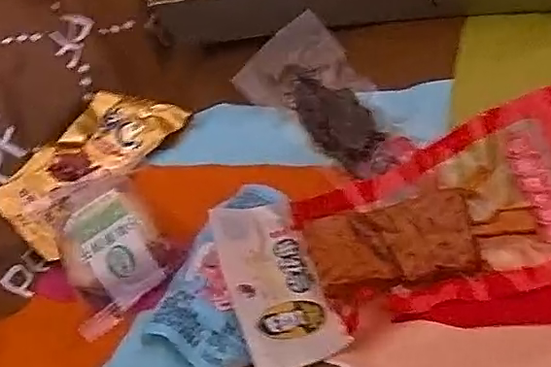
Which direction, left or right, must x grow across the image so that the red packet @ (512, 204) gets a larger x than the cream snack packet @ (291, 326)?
right

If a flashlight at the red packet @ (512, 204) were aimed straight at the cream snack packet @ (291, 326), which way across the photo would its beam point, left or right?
left

